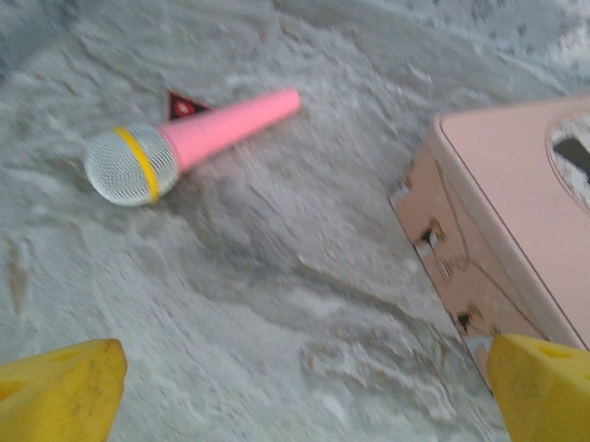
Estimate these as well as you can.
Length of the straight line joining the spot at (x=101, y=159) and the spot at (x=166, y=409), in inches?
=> about 6.0 inches
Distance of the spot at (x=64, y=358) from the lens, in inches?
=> about 3.1 inches
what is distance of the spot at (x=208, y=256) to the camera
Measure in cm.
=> about 24.6 centimetres
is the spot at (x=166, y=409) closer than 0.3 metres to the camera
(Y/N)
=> Y
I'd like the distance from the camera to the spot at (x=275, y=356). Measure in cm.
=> about 22.1 centimetres
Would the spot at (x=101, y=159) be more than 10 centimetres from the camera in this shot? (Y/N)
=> Y
